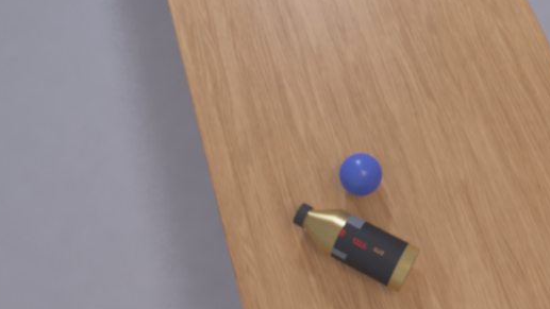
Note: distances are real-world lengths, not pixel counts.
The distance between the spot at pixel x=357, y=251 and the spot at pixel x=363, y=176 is 4 in.
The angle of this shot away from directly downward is 22 deg.
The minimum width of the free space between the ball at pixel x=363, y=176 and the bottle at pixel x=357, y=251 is 1 in.
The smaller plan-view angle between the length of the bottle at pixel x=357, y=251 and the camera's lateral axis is 30 deg.
